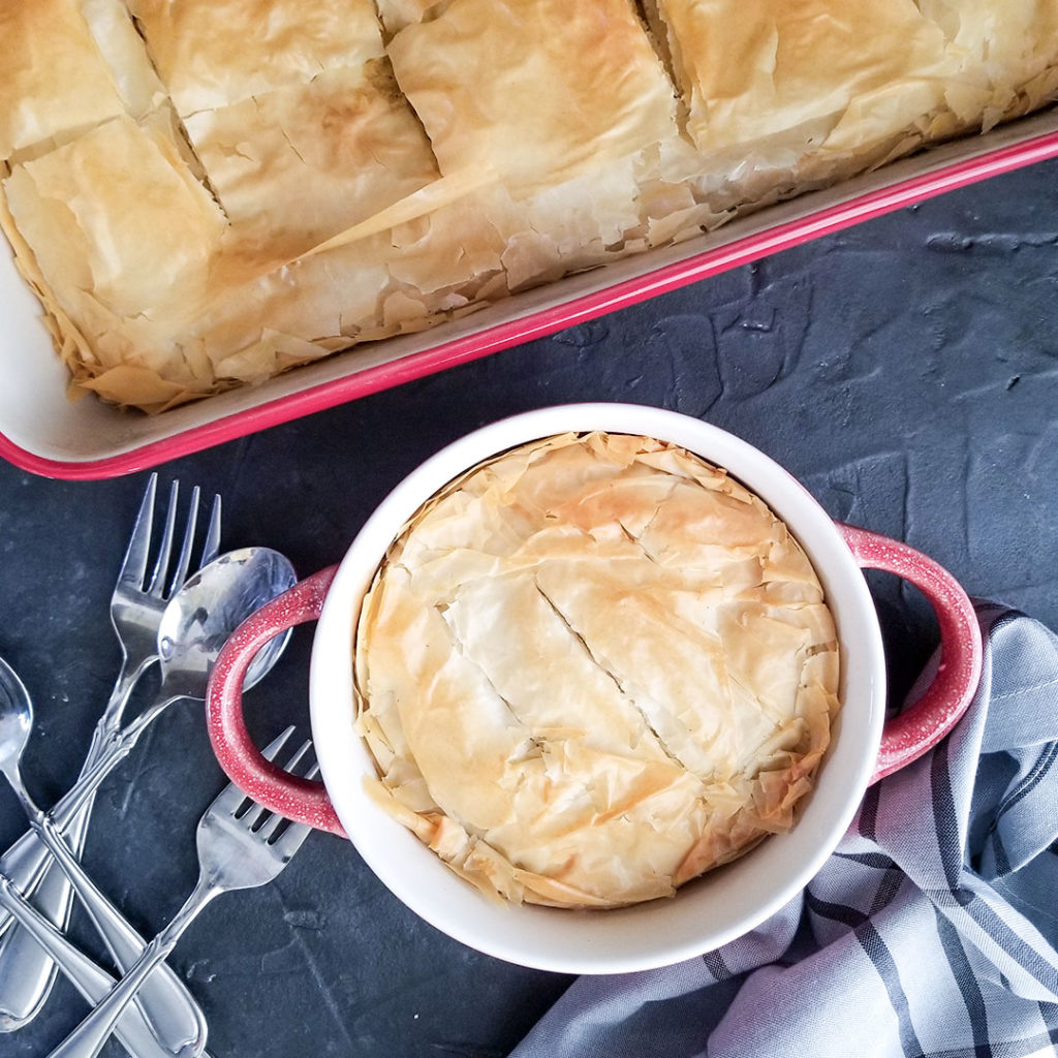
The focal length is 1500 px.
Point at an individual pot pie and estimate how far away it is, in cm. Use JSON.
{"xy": [595, 670], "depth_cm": 46.0}
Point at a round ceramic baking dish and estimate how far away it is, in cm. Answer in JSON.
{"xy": [720, 885], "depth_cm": 45.8}
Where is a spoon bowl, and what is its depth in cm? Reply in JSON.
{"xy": [219, 617], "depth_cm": 52.0}
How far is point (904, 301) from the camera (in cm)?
53.0
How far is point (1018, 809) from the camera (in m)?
0.52
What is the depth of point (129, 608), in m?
0.52
